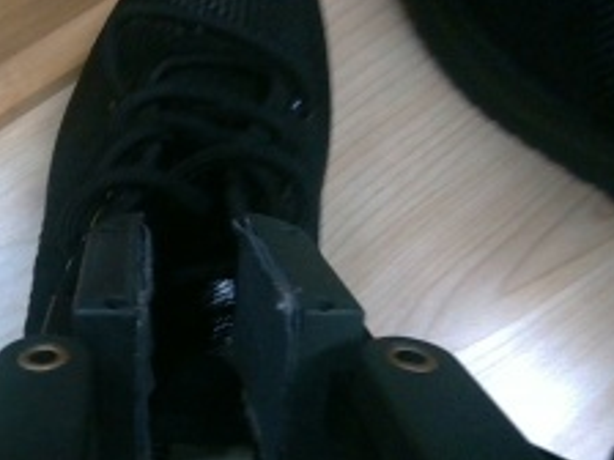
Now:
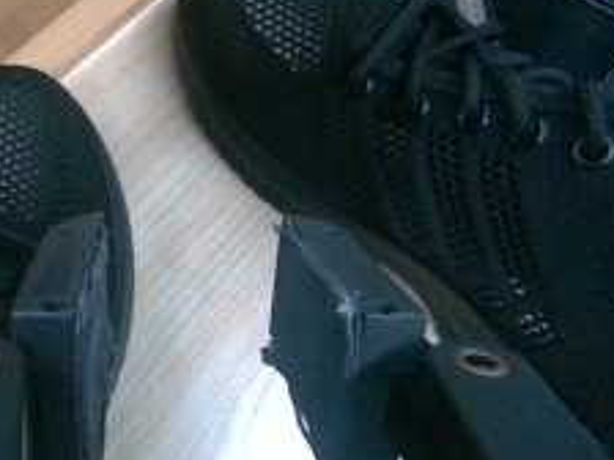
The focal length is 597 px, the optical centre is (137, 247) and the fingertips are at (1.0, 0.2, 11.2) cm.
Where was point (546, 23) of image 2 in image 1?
out of view
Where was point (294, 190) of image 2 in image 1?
[519, 89]
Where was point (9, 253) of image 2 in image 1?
[251, 71]
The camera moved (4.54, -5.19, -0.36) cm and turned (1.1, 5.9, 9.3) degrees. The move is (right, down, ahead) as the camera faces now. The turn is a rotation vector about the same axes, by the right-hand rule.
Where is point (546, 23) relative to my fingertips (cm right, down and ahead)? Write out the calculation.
Same point in image 1: out of view, so can't triangulate
Depth by eye ≈ 22.9 cm
Right of the camera ≈ 15.9 cm
Down from the camera ≈ -8.7 cm
From the fingertips = (right, down, depth) − fingertips = (15.9, -8.7, 22.9) − (1.0, 0.2, 11.2) = (14.9, -8.9, 11.7) cm
Is that point where the fingertips would close? no
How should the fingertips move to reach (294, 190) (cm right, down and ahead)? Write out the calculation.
Same point in image 1: (519, 89)
Lens distortion: small
With the camera's turn undone = (519, 89) rotated by (-1.1, -5.9, -9.3) degrees = (409, 58)
Disparity in y = 58 − 190 = -132 px
Pixels from centre = 58 − 247 = -189 px
Depth = (focal length × move down − pixels from centre × move ahead) ÷ disparity = (597 × (-5.19) − (-189) × (-0.36)) ÷ (-132) = (-3098.43 − 68.04) ÷ (-132) = -3166.47 ÷ (-132) = 24.0 cm
Right of the camera = (x − centre x) × depth ÷ focal length = (294 − 137) × 24.0 ÷ 597 = 6.3 cm
Down from the camera = (y − centre y) × depth ÷ focal length = (190 − 247) × 24.0 ÷ 597 = -2.3 cm
From the fingertips = (right, down, depth) − fingertips = (6.3, -2.3, 24.0) − (1.0, 0.2, 11.2) = (5.3, -2.5, 12.8) cm
Is that point where the fingertips would close? no
